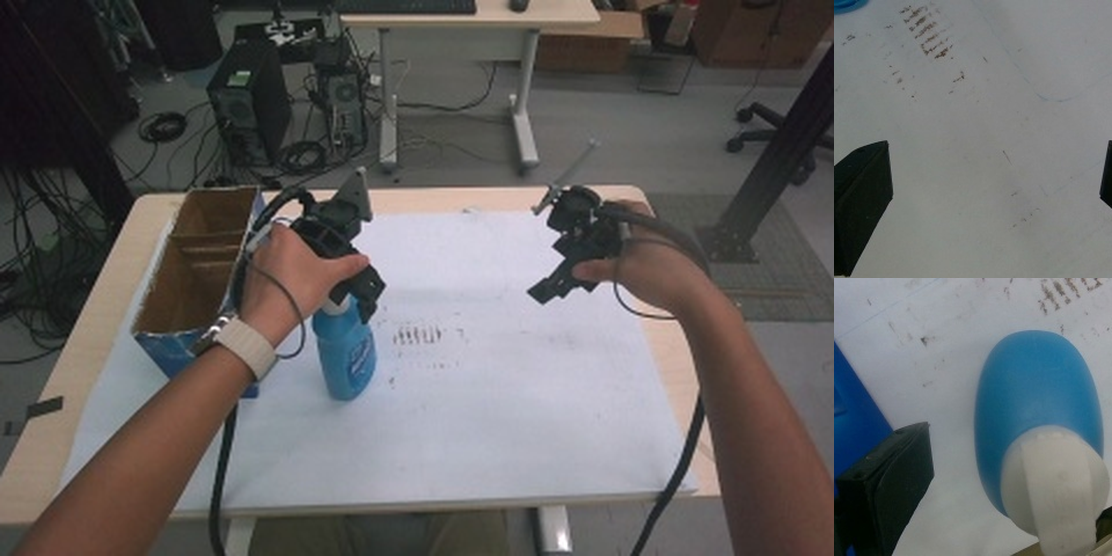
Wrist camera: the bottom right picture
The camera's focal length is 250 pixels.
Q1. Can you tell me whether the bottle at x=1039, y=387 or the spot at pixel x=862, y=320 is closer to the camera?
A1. That would be the bottle at x=1039, y=387.

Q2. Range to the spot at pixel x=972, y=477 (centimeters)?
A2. Looks like 27.9cm.

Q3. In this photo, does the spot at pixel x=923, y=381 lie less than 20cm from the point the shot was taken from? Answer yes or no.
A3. no

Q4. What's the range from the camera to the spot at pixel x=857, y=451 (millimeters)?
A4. About 212mm.

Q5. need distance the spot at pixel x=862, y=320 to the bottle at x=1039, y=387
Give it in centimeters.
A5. Roughly 22.4cm in a straight line.

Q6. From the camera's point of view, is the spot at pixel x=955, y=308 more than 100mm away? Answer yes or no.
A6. yes

